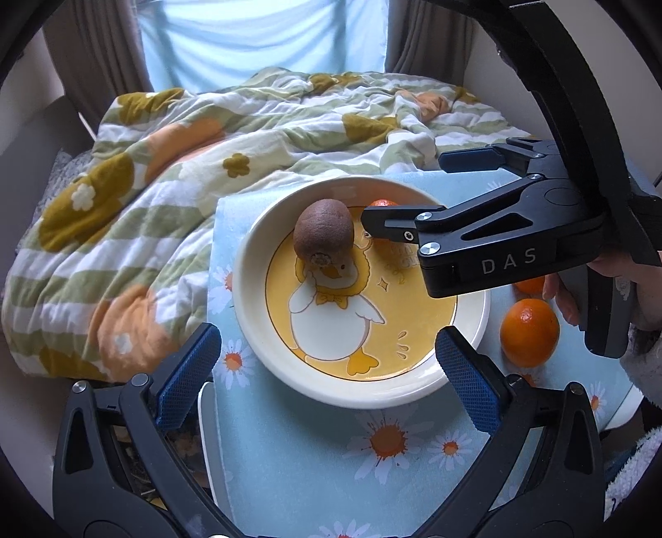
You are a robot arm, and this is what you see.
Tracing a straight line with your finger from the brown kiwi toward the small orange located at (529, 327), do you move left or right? Right
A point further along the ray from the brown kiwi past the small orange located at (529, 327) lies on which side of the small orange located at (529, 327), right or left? Right
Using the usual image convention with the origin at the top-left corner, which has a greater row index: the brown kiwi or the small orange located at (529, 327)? The small orange
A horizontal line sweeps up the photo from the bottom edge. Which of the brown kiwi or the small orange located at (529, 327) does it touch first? The small orange
